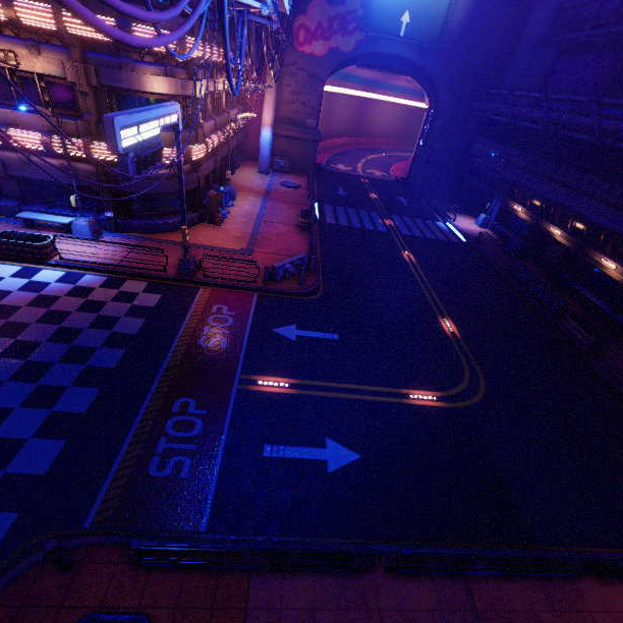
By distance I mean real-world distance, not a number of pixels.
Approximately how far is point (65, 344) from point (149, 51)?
13302mm

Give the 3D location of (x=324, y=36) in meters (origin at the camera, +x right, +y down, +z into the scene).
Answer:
(1.22, -25.72, 30.51)

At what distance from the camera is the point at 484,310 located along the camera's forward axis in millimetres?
18276

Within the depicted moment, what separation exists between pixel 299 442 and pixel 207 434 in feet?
9.12

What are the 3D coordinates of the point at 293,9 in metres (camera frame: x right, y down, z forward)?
(-1.50, -25.82, 27.98)

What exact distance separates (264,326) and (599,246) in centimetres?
2192

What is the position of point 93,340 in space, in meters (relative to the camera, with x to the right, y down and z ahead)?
(-7.98, 1.06, 12.03)

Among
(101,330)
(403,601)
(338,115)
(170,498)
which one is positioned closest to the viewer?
(403,601)

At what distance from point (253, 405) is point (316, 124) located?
33.2m

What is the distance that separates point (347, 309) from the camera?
1623 cm

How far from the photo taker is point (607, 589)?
7784mm

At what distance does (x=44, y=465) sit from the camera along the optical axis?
8361mm

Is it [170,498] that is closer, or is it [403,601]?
[403,601]

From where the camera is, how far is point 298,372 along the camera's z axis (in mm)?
12312

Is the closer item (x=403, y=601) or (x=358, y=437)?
(x=403, y=601)

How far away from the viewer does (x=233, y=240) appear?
2008 centimetres

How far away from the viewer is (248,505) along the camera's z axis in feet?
27.3

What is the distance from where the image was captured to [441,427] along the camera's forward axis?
11.2 m

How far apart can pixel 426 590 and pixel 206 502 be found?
217 inches

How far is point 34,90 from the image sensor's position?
1541 centimetres

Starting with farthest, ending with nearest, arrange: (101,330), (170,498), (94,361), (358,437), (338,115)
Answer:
(338,115)
(101,330)
(94,361)
(358,437)
(170,498)

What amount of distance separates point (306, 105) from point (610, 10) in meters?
24.3

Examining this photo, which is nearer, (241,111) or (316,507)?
(316,507)
